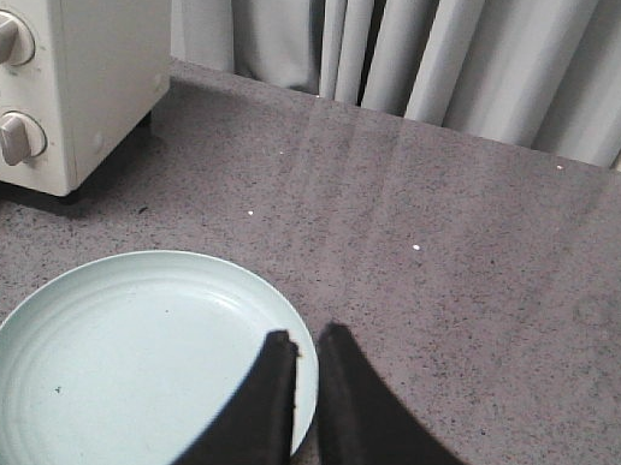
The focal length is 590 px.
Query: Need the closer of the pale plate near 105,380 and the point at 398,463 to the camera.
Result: point at 398,463
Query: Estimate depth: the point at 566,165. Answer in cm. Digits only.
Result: 70.3
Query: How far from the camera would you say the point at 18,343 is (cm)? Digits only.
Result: 37.0
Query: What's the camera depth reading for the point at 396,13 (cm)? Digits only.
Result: 67.1
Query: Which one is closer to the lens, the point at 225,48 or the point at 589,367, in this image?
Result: point at 589,367
